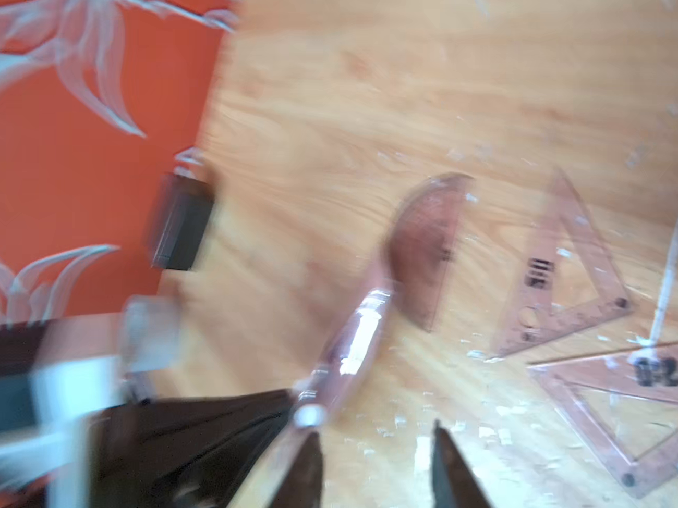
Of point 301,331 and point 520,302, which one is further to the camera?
point 301,331

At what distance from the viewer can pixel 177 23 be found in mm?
519

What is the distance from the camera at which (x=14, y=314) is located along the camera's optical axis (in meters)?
0.523

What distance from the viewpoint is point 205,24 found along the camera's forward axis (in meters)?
0.538

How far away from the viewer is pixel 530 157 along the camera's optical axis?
0.638 ft

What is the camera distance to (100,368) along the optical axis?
0.158 meters

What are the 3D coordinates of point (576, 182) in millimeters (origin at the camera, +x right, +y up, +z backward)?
(129, 36, -176)

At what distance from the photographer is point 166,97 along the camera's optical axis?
54.0 cm

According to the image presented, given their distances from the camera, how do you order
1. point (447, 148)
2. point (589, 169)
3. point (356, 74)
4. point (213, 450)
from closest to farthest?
1. point (589, 169)
2. point (213, 450)
3. point (447, 148)
4. point (356, 74)

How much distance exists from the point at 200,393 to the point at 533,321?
0.407 meters

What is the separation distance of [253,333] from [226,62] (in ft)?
1.191

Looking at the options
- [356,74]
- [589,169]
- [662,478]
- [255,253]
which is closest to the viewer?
[662,478]

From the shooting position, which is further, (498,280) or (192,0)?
(192,0)

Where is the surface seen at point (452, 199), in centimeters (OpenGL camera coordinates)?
(7.7, 3.4, -23.0)

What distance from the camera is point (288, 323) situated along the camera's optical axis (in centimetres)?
34.6

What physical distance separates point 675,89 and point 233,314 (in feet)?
1.350

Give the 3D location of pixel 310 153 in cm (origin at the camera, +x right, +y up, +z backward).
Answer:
(-2.6, 9.3, -35.1)

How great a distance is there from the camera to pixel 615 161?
0.164m

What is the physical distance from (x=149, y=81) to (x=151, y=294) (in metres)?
0.307

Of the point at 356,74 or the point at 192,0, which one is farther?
the point at 192,0

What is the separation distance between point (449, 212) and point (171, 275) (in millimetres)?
465

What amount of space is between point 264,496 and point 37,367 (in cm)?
26.2

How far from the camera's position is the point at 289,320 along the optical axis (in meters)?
0.345
